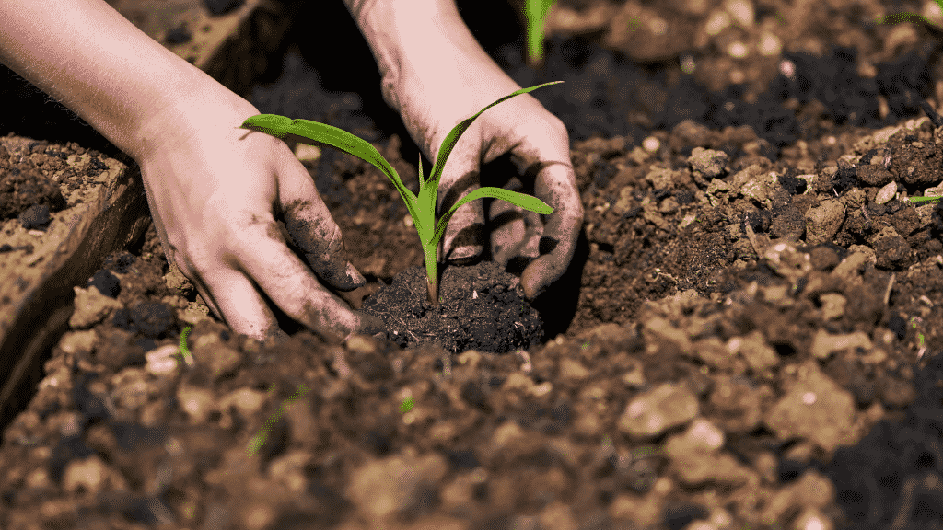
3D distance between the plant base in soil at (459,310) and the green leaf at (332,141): 104 millimeters
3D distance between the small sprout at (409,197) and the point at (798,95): 299 millimeters
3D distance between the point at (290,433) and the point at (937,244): 304 millimeters
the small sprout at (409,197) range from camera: 319 millimeters
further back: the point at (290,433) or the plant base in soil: the plant base in soil
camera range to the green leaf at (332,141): 311 millimeters
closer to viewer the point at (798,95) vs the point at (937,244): the point at (937,244)
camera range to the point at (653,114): 460 millimeters
